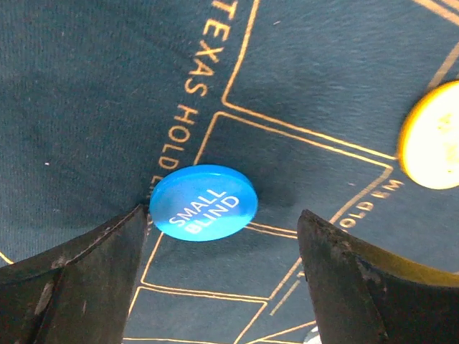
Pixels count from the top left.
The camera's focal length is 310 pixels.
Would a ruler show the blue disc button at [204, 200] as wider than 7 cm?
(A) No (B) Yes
(A)

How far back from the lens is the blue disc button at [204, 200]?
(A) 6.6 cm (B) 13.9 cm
(B)

